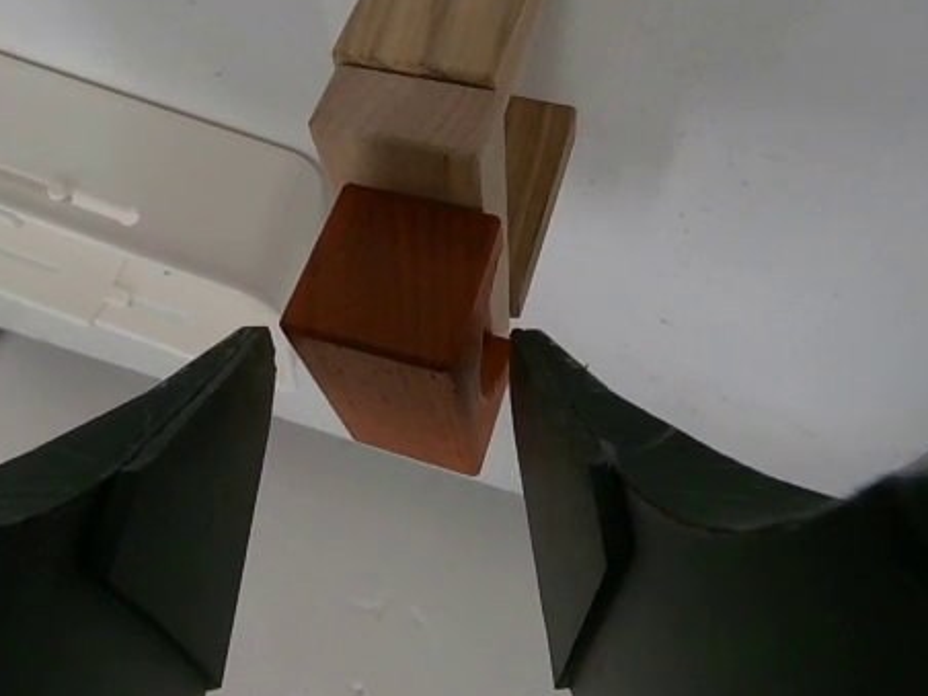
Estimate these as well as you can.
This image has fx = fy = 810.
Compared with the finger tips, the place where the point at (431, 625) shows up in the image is lower.
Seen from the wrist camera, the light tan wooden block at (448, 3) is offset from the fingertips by 12mm to the right.
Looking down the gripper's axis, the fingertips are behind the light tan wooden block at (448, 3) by 41mm.
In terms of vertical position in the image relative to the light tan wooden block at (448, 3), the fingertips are further down.
